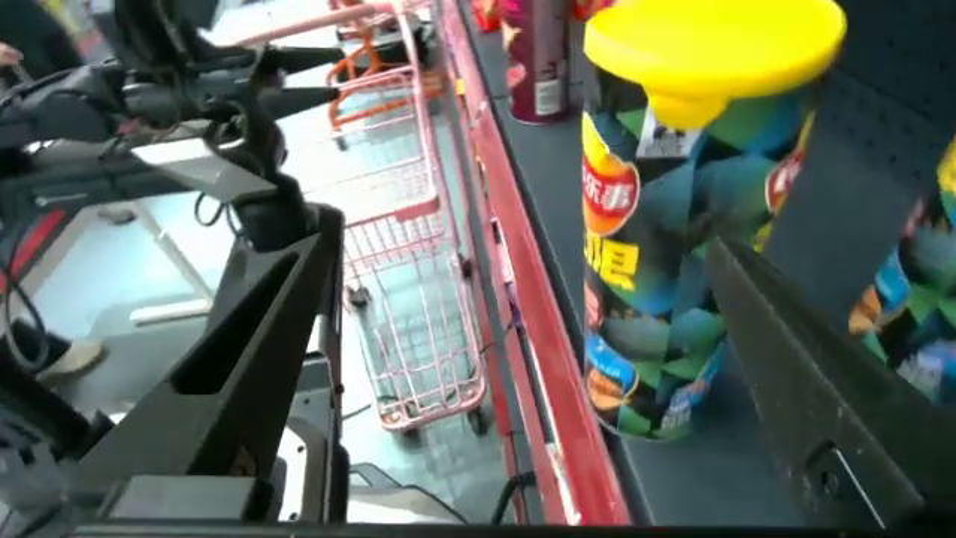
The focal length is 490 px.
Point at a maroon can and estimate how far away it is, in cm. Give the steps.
Pixel: (535, 47)
Endpoints: (508, 62), (568, 62)
Size in pixels = 568 - 508 = 60 px
True size: about 5.9 cm
Depth = focal length * true size / size in pixels = 490 * 5.9 / 60 = 48.2 cm
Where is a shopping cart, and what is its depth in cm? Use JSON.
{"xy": [399, 334], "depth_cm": 149.6}
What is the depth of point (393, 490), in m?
0.98
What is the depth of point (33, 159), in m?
0.54
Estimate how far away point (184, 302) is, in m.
1.77
